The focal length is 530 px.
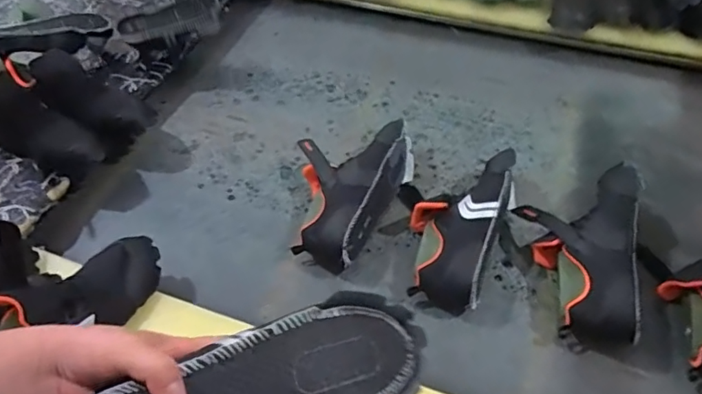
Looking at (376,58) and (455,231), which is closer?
(455,231)

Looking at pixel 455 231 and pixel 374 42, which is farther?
pixel 374 42

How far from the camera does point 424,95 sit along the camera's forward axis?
986 millimetres

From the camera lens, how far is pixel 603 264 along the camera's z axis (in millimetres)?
669

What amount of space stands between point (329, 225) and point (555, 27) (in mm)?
636

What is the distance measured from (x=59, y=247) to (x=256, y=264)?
0.29 m

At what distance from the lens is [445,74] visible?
1.02 meters

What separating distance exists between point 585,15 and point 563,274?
1.925 ft

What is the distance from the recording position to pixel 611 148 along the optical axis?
2.963 ft

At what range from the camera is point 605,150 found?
0.90 m

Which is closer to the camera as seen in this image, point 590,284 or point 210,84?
point 590,284

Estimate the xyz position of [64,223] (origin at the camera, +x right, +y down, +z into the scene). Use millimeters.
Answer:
(-446, 42, 816)

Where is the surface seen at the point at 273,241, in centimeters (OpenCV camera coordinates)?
(-11.8, 6.7, 80.1)

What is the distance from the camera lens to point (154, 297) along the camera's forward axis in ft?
2.26

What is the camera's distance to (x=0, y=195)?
0.80 metres

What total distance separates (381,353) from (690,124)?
78.7 centimetres

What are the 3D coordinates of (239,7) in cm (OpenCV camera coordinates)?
(-23.7, -40.4, 111.9)

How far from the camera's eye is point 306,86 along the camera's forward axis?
3.322 feet

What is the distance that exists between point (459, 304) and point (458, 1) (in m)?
0.67

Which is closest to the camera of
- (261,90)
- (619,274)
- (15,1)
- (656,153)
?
(619,274)

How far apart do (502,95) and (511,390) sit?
1.771 feet

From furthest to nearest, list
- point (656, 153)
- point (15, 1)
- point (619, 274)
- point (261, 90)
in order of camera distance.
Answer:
point (15, 1) > point (261, 90) > point (656, 153) > point (619, 274)

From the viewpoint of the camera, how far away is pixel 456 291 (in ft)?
2.24
